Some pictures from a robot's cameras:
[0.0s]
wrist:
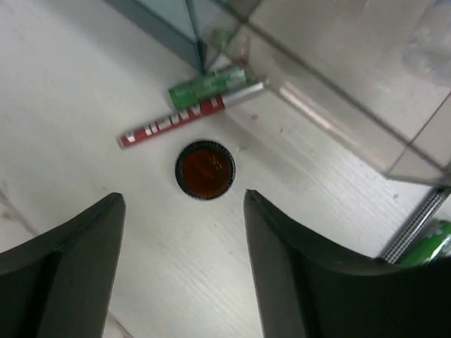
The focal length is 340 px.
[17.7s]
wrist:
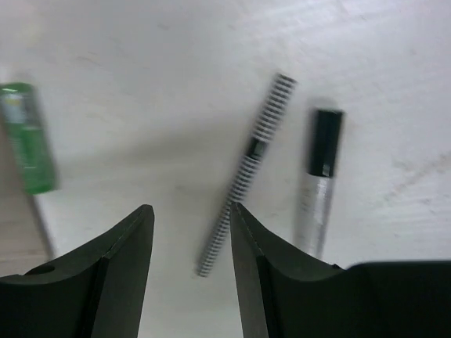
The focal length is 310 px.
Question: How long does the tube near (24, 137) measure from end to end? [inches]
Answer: 2.7

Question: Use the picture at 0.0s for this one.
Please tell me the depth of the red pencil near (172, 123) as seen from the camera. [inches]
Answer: 11.3

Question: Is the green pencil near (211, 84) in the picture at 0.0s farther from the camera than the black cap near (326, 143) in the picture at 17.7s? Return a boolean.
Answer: true

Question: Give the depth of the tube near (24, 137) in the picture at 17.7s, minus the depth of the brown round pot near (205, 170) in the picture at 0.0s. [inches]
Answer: -3.4

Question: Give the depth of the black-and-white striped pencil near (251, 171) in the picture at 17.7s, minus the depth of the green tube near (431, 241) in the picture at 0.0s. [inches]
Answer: -3.0

